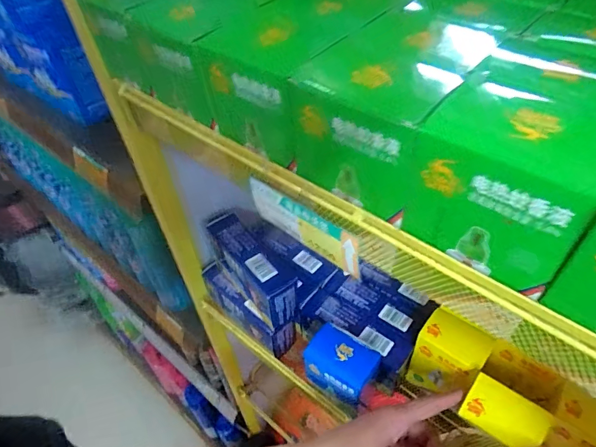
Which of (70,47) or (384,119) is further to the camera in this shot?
(70,47)

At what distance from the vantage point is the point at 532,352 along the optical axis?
18.9 cm

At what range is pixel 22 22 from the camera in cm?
55.3

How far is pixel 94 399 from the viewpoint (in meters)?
1.649

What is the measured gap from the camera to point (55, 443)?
15.95 inches

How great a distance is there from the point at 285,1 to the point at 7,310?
66.76 inches

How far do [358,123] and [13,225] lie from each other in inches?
59.54

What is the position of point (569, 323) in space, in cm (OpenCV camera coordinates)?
(10.7, 4.0, 15.7)

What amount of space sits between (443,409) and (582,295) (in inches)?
10.32

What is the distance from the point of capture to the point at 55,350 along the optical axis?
1.636 metres

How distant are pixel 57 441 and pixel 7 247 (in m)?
1.642

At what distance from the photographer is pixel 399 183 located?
183mm

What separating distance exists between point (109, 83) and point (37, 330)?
1635mm

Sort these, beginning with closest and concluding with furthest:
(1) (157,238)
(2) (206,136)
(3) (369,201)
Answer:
(3) (369,201) → (2) (206,136) → (1) (157,238)

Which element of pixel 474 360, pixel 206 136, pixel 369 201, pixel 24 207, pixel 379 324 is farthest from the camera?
pixel 24 207

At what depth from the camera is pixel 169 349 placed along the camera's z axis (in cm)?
110.8

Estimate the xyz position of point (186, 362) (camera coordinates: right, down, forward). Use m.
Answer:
(-0.289, 0.363, 1.057)

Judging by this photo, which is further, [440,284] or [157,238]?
[157,238]

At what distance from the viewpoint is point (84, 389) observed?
5.423 feet

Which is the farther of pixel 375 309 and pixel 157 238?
pixel 157 238

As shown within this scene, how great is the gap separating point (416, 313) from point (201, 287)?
27.2cm

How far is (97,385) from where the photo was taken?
165.5 centimetres

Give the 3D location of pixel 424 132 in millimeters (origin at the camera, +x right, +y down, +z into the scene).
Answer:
(49, -35, 155)
